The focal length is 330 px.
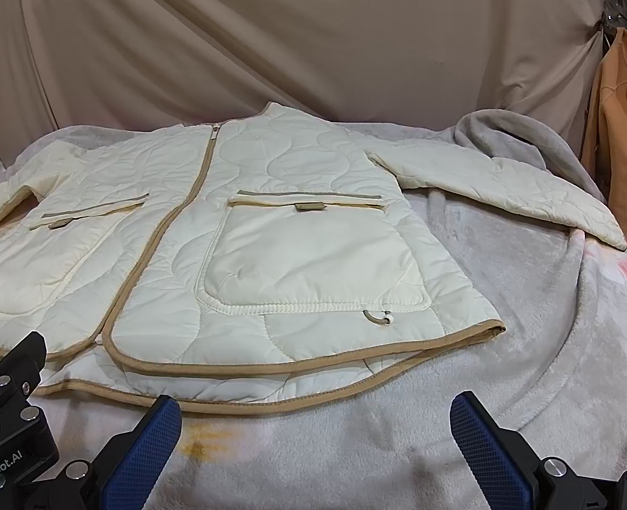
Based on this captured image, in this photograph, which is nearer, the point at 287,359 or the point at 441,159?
the point at 287,359

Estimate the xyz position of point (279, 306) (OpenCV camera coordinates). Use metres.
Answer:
(-0.020, 0.029, 0.191)

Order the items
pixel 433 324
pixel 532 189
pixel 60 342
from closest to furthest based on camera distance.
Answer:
pixel 60 342
pixel 433 324
pixel 532 189

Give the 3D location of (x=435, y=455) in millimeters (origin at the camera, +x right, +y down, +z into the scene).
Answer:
(60, 95, 134)

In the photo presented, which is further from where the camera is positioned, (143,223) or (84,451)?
(143,223)

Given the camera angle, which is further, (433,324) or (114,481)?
(433,324)

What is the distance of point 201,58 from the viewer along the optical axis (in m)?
0.55

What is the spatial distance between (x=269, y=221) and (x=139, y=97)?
55.0 cm

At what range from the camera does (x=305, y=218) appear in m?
0.29

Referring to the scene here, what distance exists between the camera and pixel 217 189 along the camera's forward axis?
37.6 cm

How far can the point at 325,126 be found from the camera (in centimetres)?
54.1

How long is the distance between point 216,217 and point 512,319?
0.874 ft

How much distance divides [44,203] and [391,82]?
2.131 ft

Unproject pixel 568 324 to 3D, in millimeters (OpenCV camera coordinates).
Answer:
(224, 50, 229)

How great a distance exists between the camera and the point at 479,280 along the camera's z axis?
11.09 inches

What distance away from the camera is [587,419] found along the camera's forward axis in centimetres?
14.9

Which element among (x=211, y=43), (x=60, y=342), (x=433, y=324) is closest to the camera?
(x=60, y=342)

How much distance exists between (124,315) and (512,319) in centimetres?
27.8

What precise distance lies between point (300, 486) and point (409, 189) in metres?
0.40

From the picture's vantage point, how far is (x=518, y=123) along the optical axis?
532 millimetres

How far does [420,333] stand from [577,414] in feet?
0.43

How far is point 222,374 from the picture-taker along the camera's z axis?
15.4cm

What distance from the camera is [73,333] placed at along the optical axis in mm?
156
